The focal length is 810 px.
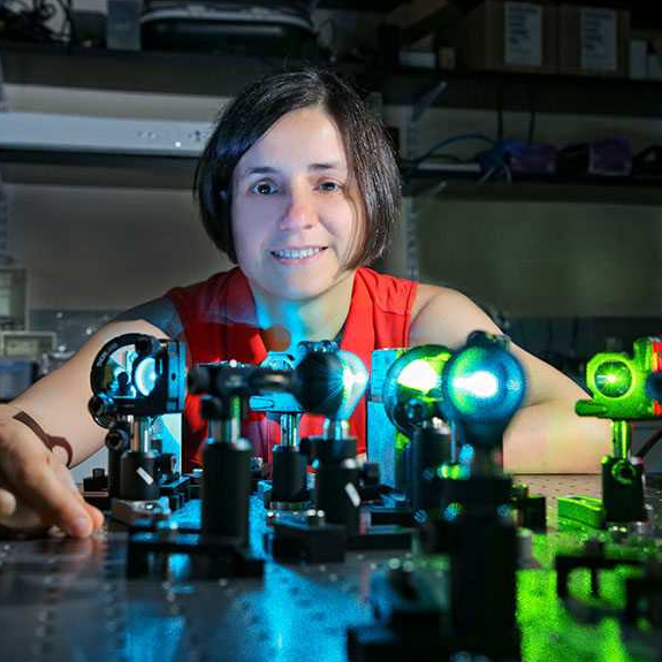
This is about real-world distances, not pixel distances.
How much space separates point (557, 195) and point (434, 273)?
580 millimetres

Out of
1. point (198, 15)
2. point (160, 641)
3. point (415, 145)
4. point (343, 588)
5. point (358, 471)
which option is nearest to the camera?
point (160, 641)

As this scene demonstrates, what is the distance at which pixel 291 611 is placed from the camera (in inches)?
22.4

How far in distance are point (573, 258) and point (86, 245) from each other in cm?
191

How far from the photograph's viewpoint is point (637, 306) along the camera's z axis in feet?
11.0

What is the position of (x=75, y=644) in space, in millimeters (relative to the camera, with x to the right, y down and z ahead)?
(-158, 193, 502)

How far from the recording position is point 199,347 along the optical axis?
158cm

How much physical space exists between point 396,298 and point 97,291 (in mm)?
1602

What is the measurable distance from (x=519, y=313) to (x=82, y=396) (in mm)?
2265

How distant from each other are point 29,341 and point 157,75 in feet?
3.26

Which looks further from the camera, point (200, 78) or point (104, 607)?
point (200, 78)

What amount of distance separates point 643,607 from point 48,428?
86 cm

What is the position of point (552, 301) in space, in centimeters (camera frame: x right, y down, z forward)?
(89, -12, 326)

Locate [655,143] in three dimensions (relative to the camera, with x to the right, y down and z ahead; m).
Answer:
(1.33, -0.77, 3.31)

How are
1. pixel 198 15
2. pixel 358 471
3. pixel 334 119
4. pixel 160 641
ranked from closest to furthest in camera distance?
pixel 160 641
pixel 358 471
pixel 334 119
pixel 198 15

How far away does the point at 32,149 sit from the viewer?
244 centimetres

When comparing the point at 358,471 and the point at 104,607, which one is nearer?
the point at 104,607

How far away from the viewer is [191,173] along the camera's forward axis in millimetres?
2632

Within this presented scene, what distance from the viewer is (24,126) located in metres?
2.41

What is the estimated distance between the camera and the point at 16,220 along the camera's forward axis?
289 centimetres

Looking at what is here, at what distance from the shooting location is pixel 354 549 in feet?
2.43

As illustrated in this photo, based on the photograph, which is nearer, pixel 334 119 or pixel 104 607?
pixel 104 607

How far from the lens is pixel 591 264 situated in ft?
10.9
